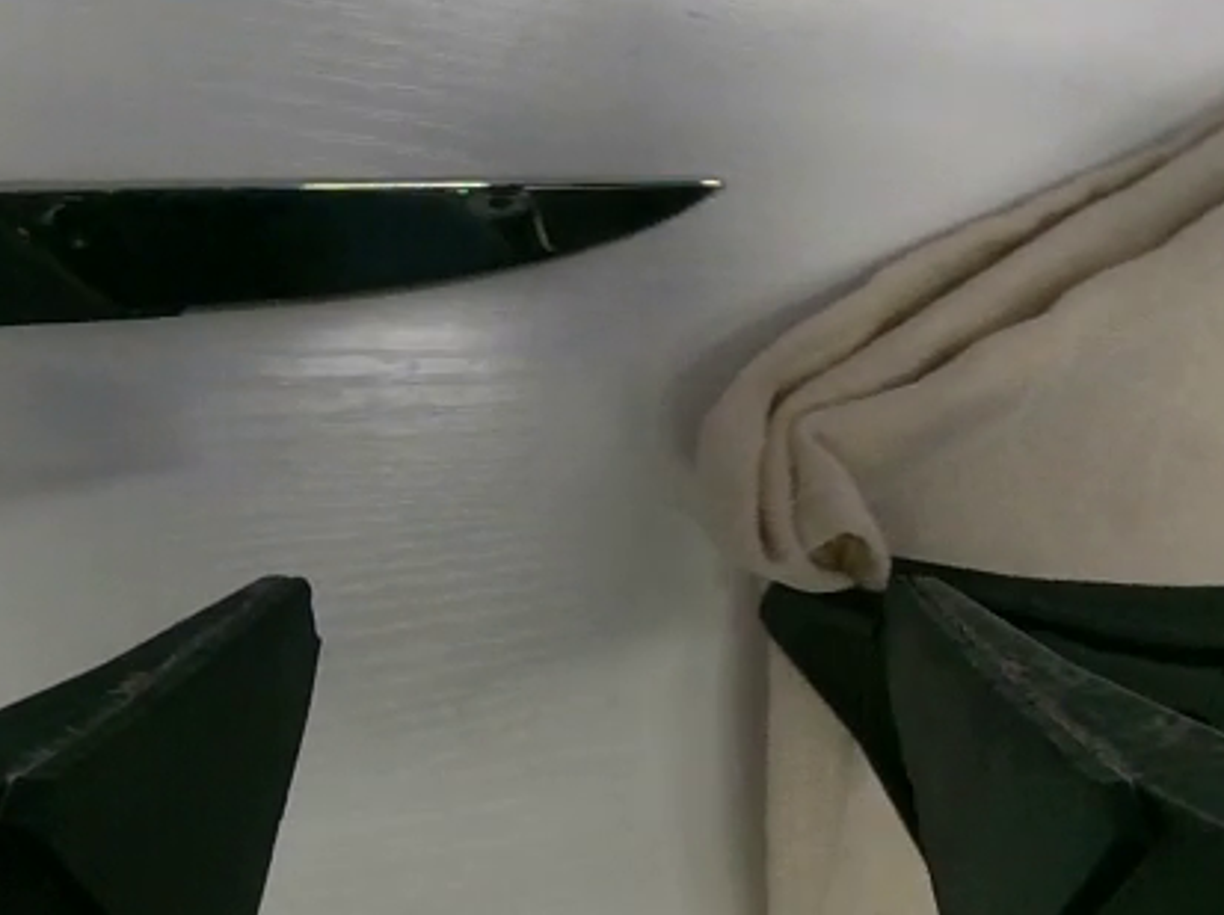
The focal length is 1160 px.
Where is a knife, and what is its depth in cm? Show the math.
Pixel: (220, 232)
Edges: (204, 186), (204, 310)
Size in pixels = 310 − 186 = 124 px
Real size ≈ 1.7 cm
Depth = focal length × real size / size in pixels = 1160 × 1.7 / 124 = 15.9 cm
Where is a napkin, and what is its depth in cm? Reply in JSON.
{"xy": [1169, 380], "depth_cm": 26.4}
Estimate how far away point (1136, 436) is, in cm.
26.7
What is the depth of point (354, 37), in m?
0.152
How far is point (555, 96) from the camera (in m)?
0.169
